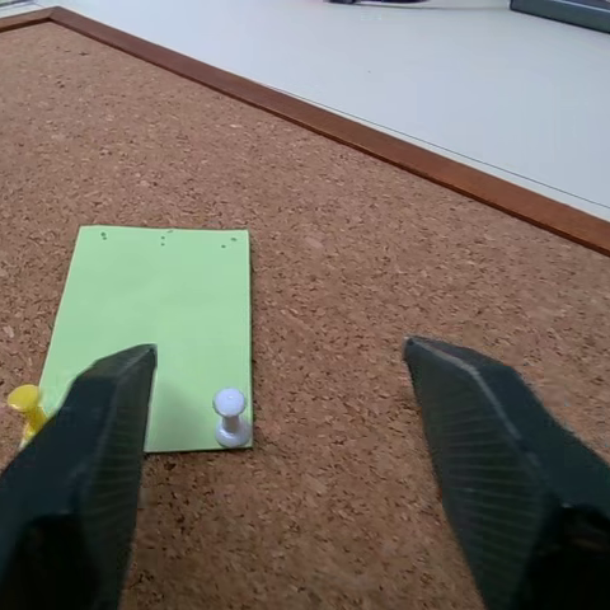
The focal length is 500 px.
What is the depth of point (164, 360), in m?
0.12
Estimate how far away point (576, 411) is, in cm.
11.5
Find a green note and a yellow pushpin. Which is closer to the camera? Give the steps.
Green note: at (169, 289), depth ≈ 14.0 cm
Yellow pushpin: at (26, 399), depth ≈ 10.1 cm
Compare the depths: 10.1 < 14.0
Closer to the camera: yellow pushpin
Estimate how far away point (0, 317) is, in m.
0.13
